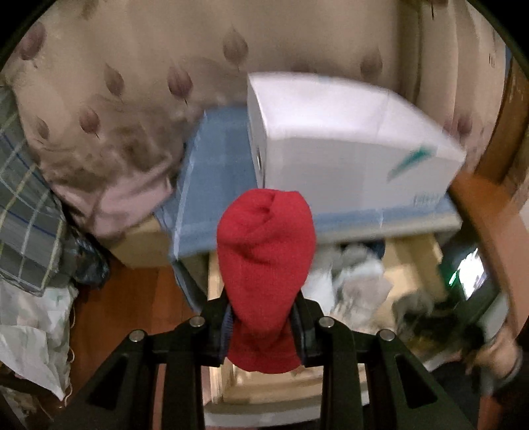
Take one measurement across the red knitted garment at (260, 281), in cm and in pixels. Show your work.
True span ≈ 3.9 cm
Edge pixels: (223, 281), (305, 281)
Apparent span = 305 - 223 = 82 px
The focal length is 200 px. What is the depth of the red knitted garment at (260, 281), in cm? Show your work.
Distance from the camera = focal length × true span / apparent span = 200 × 3.9 / 82 = 9.5 cm
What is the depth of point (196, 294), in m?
0.323
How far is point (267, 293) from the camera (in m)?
0.088
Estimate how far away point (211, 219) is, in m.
0.228
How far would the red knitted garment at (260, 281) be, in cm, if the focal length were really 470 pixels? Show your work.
Distance from the camera = focal length × true span / apparent span = 470 × 3.9 / 82 = 22.4 cm
